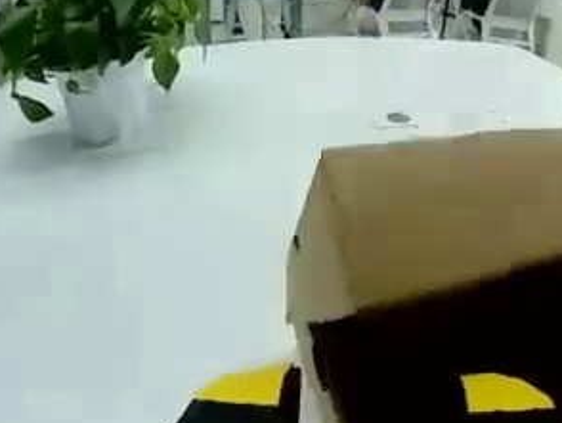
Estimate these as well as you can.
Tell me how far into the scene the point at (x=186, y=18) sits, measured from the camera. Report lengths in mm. 569 mm.
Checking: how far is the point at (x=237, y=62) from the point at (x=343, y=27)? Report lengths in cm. 242.3 cm.
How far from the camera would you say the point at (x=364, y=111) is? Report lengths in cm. 64.2 cm.
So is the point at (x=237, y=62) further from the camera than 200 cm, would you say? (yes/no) No.
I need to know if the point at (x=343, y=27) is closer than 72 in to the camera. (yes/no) No.
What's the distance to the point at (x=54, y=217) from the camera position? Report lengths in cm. 45.0 cm.
